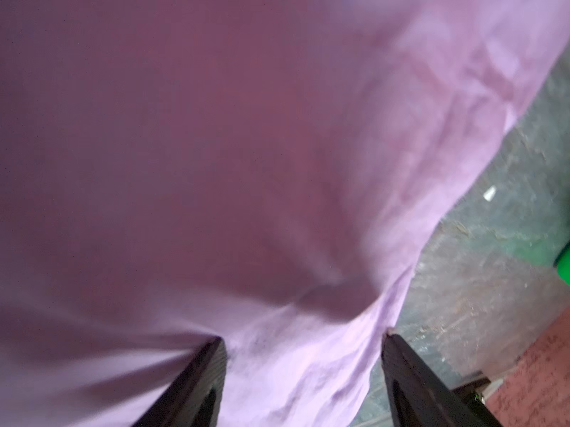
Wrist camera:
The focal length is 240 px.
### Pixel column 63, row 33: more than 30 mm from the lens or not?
Yep

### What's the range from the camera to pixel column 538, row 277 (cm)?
Close to 25.8 cm.

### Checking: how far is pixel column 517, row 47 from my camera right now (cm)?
It's roughly 7.1 cm from the lens.

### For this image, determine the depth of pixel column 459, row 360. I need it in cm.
Somewhere near 29.0 cm.

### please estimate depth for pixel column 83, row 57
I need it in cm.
Its depth is about 4.9 cm.

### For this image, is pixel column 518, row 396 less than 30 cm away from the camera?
Nope

